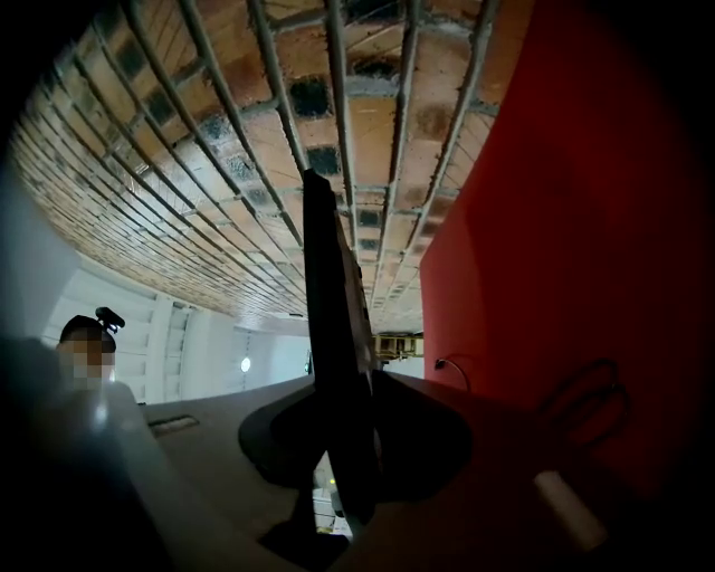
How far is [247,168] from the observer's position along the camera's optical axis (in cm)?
17.7

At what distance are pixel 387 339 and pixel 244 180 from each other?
220.5 centimetres

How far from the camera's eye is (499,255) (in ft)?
0.476

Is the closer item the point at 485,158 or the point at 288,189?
the point at 485,158

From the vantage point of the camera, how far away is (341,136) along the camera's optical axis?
0.149 m

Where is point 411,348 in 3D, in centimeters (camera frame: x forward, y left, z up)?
(215.7, -68.9, -80.8)

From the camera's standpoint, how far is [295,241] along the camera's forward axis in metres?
0.354

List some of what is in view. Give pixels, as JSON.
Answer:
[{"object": "monitor", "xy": [331, 302]}]

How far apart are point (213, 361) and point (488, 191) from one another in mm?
2238

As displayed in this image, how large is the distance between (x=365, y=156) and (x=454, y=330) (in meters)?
0.267

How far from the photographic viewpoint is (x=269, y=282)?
0.612 metres

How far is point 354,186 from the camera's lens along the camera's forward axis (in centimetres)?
21.5

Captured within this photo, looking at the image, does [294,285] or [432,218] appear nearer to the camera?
[432,218]

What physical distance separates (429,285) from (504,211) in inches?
8.90

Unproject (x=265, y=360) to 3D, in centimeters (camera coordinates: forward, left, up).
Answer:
(466.1, 296.1, -226.1)

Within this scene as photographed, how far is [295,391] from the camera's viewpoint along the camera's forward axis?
72mm

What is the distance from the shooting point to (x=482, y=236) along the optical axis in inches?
6.80

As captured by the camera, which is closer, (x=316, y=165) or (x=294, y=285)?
(x=316, y=165)
